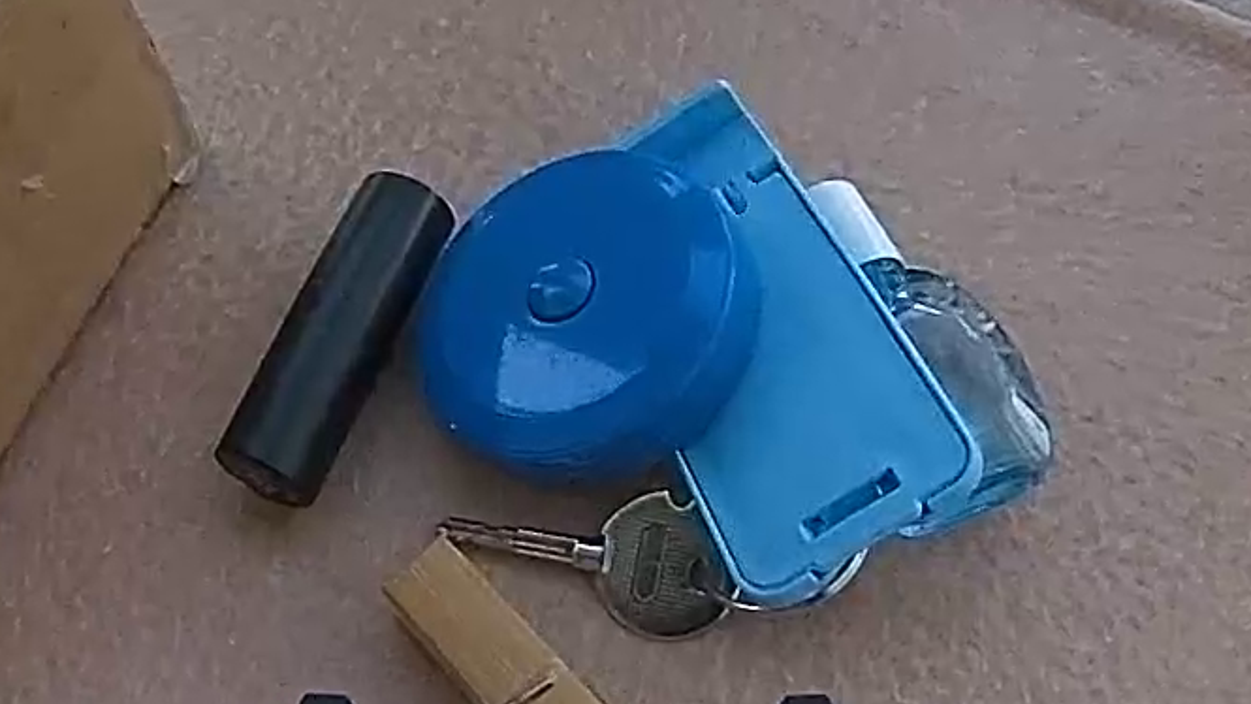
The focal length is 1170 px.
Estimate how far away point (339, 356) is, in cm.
16.8
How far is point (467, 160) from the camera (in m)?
0.20
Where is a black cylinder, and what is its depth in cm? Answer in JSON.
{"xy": [320, 371], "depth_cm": 16.7}
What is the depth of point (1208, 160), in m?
0.19
